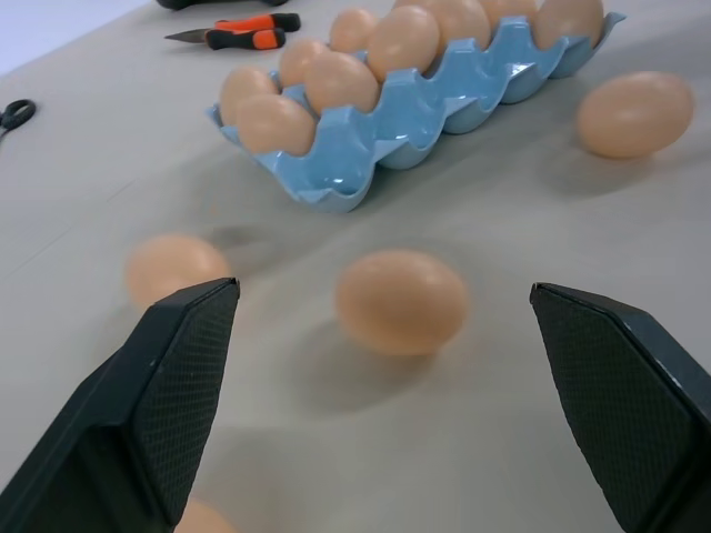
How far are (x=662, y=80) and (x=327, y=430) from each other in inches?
8.20

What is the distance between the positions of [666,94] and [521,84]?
0.265 feet

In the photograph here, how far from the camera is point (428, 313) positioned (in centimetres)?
14.5

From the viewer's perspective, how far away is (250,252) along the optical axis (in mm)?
231

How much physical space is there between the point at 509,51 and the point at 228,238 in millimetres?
198

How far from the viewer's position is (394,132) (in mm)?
236

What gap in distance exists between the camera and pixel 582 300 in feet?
0.273

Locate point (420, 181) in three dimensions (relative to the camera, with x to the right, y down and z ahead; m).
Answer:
(0.036, -0.048, 0.242)

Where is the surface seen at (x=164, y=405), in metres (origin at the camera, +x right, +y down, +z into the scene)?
(-0.028, 0.020, 0.064)

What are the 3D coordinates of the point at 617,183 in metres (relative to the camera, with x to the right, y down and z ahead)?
(0.125, -0.041, 0.208)

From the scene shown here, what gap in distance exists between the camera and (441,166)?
0.248 m

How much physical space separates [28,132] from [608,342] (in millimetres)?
530

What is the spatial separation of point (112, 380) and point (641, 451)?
78 mm

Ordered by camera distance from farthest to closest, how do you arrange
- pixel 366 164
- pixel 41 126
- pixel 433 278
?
pixel 41 126
pixel 366 164
pixel 433 278

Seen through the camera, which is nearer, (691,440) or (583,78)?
(691,440)

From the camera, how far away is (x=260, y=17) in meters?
0.454

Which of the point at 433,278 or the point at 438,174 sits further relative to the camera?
the point at 438,174

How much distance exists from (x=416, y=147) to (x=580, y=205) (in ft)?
0.276

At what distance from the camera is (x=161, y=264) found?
0.185 metres

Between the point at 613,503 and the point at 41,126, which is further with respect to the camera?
the point at 41,126

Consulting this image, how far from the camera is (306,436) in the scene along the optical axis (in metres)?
0.149

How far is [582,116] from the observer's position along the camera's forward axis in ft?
0.706

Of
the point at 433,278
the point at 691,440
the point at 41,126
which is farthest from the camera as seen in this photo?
the point at 41,126
